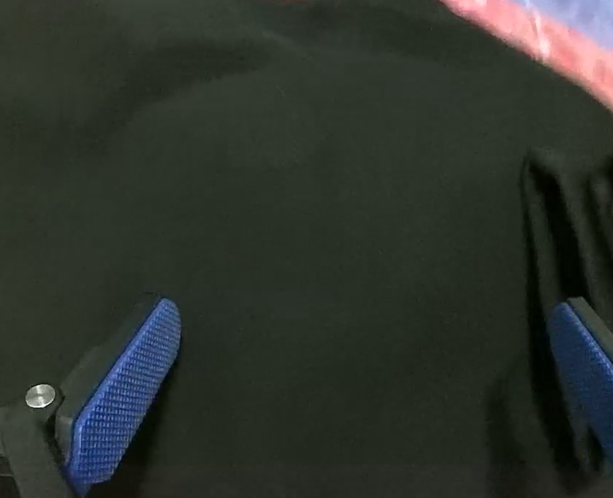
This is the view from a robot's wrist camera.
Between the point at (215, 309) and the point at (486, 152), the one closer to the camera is the point at (215, 309).
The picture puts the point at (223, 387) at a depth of 12 cm.
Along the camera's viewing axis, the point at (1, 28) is 13 cm out.
